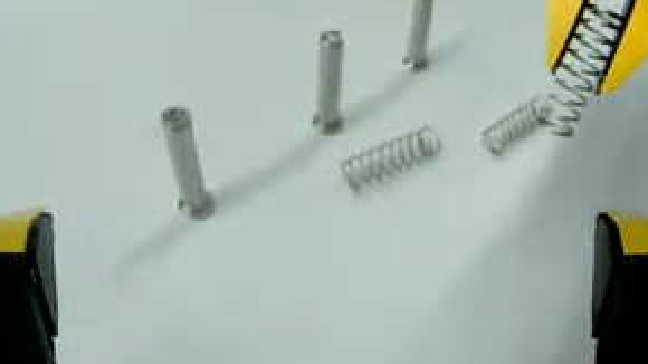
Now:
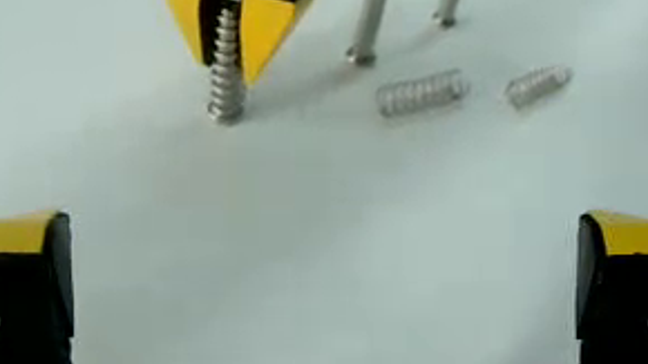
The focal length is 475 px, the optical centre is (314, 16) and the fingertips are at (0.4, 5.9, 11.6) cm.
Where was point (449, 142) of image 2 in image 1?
[424, 200]
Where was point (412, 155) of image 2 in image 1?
[382, 226]
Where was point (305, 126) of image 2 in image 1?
[274, 207]
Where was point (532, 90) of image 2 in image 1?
[511, 131]
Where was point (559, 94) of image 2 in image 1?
[541, 130]
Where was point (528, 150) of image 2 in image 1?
[508, 201]
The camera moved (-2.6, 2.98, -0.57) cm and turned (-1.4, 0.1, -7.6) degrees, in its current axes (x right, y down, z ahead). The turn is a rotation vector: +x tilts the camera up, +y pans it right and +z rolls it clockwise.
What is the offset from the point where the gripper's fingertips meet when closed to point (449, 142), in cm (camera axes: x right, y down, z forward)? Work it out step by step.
Same point in image 1: (424, 200)
Lens distortion: too large to triangulate
Estimated depth ≈ 21.8 cm
Right of the camera ≈ 6.5 cm
Down from the camera ≈ 6.1 cm
Offset = (right, down, depth) − fingertips = (6.5, 6.1, 21.8) − (0.4, 5.9, 11.6) = (6.1, 0.2, 10.2) cm
Between the fingers? no
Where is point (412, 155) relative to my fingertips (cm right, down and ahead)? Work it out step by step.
Same point in image 1: (382, 226)
Lens distortion: too large to triangulate
Estimated depth ≈ 20.8 cm
Right of the camera ≈ 4.5 cm
Down from the camera ≈ 6.4 cm
Offset = (right, down, depth) − fingertips = (4.5, 6.4, 20.8) − (0.4, 5.9, 11.6) = (4.1, 0.5, 9.2) cm
Between the fingers? no
